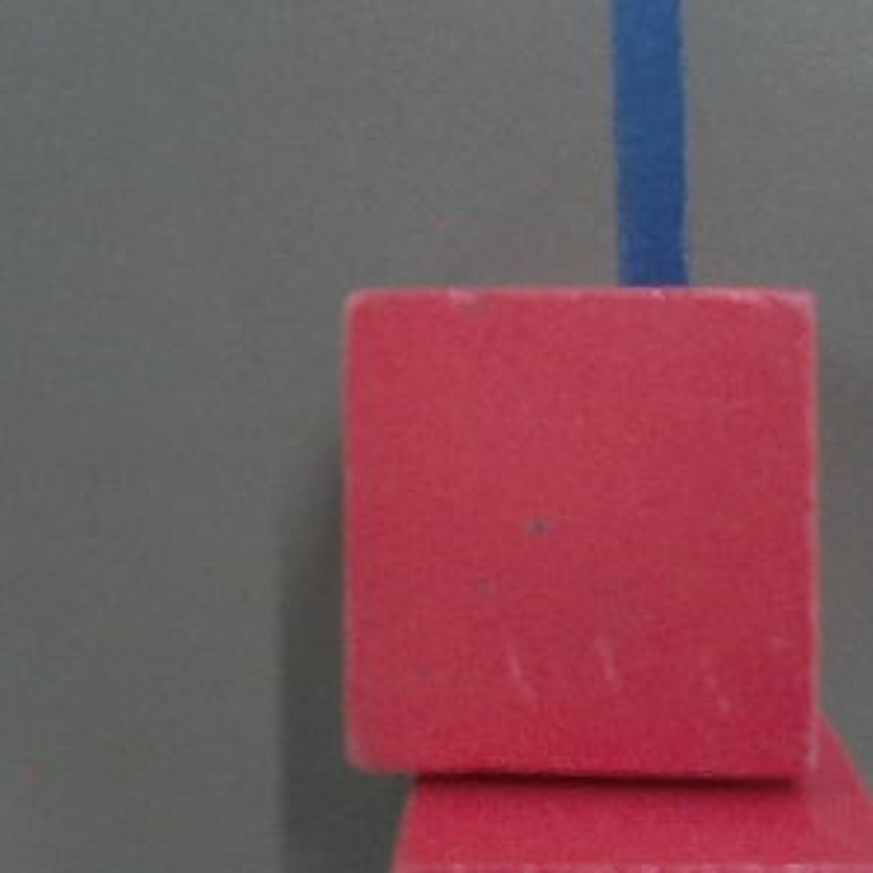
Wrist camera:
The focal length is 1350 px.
<question>The block at 578,467 less wide than 1 inch? (Y/N)</question>
<answer>N</answer>
